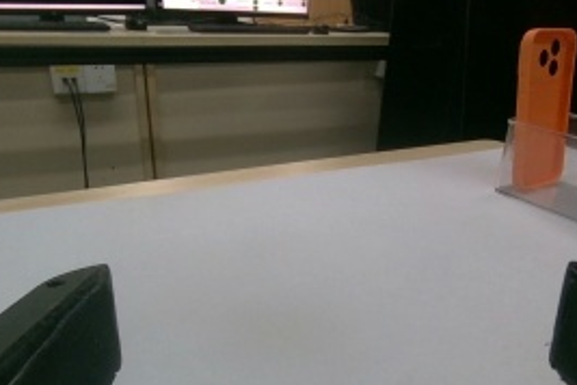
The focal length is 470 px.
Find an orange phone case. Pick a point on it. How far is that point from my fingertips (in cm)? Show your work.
Where the fingertips would meet: pixel (328, 284), depth ≈ 11.4 cm
Orange phone case: pixel (549, 42), depth ≈ 44.8 cm
Forward = object depth - fingertip depth = 44.8 - 11.4 = 33.4 cm
Right of the fingertips ≈ 24.2 cm
Down from the fingertips ≈ -21.1 cm
Distance = sqrt(forward^2 + right^2 + down^2) = sqrt(33.4^2 + 24.2^2 + (-21.1)^2) = 46.3 cm
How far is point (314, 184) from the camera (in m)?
0.48
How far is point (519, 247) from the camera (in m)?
0.38
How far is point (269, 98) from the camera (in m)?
1.68
